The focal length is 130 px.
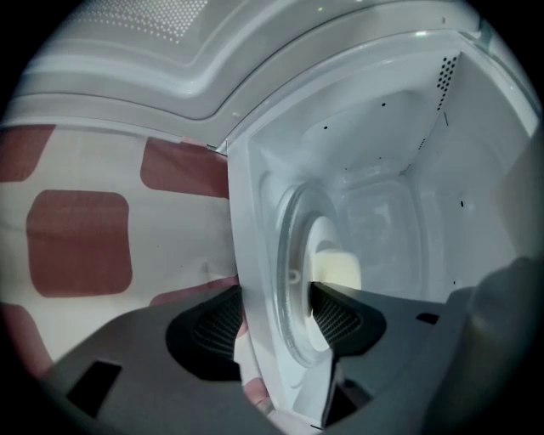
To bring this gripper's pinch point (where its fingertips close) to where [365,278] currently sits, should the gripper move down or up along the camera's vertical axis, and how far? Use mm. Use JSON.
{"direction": "down", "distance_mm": 73}

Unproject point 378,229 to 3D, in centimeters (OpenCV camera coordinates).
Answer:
(21.8, 2.0, 22.3)

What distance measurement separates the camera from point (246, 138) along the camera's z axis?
0.302ft

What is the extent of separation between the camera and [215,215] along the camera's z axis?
0.112 meters

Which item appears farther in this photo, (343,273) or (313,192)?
(313,192)

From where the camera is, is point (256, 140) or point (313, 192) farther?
point (313, 192)

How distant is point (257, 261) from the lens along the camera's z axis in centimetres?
8.4

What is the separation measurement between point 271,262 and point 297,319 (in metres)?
0.060

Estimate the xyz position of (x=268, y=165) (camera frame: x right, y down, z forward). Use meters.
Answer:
(-0.005, -0.049, 0.108)

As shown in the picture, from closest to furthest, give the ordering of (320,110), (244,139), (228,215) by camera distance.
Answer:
(320,110), (244,139), (228,215)

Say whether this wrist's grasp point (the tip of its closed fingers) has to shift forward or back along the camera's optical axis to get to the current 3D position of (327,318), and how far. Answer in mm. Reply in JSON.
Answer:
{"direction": "back", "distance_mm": 41}

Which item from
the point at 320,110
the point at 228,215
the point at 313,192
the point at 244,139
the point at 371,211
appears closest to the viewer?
the point at 320,110

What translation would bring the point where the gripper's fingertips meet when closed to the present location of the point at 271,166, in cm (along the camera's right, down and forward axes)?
(-1.0, -10.3, 0.2)

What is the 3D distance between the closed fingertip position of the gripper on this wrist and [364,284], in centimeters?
24.1

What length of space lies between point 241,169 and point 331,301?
11.1 cm

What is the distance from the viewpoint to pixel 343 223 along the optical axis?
26.5 cm

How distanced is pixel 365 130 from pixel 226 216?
180 mm

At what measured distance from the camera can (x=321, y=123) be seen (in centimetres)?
9.4

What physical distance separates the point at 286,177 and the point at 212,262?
10.6cm

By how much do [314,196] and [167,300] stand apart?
191 millimetres

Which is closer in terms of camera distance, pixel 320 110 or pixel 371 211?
pixel 320 110

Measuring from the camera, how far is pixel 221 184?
0.122m

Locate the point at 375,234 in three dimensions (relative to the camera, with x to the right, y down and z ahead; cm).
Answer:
(21.3, 3.1, 22.7)

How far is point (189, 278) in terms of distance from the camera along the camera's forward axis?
0.277 feet

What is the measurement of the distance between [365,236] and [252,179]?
0.267 m

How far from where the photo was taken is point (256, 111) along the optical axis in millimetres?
74

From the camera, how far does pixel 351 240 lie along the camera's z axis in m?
0.259
